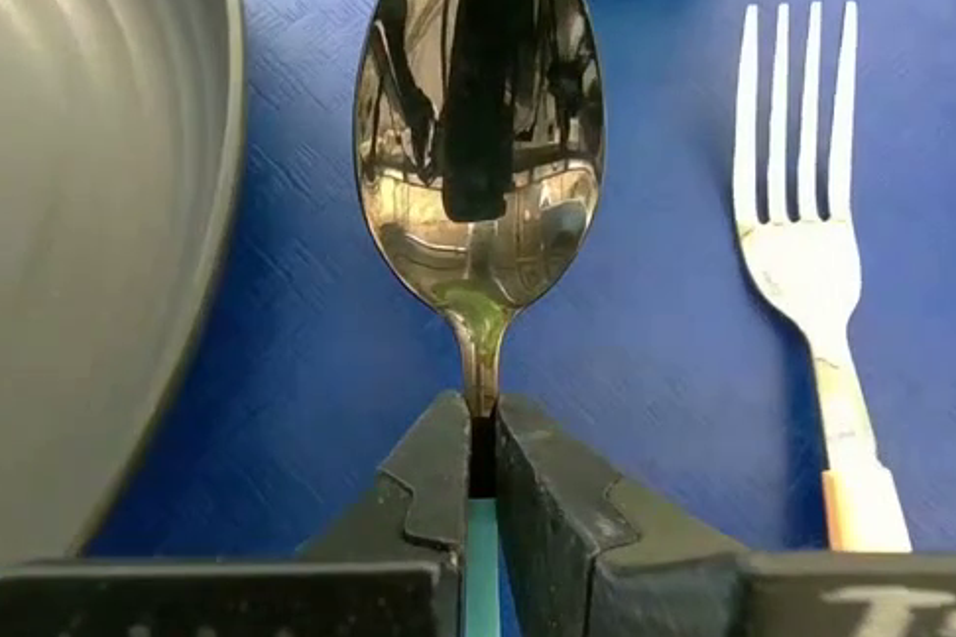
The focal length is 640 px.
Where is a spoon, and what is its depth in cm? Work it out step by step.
Pixel: (478, 97)
Opposite edges: (360, 193), (597, 193)
Apparent span = 597 - 360 = 237 px
Physical span ≈ 4.0 cm
Depth = focal length * physical span / apparent span = 640 * 4.0 / 237 = 10.8 cm
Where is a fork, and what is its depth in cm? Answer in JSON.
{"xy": [801, 260], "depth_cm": 13.5}
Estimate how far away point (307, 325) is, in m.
0.145
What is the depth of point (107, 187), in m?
0.159
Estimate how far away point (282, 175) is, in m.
0.158
